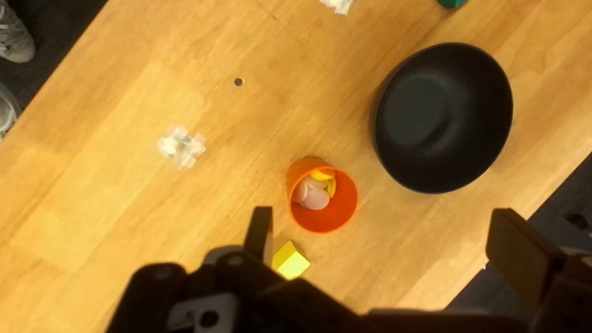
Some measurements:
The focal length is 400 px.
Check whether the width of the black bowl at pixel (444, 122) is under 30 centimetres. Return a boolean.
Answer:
True
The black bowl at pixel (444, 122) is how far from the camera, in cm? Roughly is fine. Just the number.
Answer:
52
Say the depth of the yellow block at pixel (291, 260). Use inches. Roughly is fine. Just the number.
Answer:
20
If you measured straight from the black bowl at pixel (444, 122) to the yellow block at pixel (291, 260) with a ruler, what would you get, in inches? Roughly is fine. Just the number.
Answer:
10
